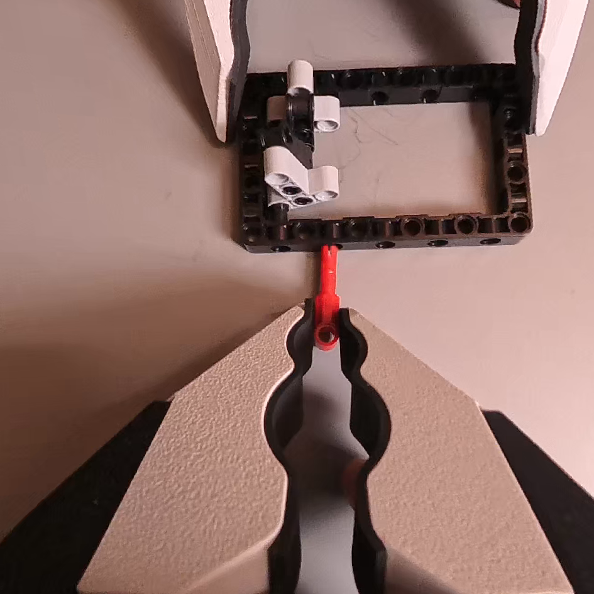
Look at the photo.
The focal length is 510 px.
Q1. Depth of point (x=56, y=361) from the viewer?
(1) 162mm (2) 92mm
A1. (1)

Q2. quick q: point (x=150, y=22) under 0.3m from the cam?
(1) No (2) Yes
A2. (2)

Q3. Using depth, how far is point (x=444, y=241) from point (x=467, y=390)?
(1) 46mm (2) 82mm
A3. (1)

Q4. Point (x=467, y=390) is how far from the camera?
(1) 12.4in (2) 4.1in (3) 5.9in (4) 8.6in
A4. (3)

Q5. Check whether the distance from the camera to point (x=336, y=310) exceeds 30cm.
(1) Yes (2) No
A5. (2)

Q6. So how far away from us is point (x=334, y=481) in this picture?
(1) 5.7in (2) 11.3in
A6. (1)

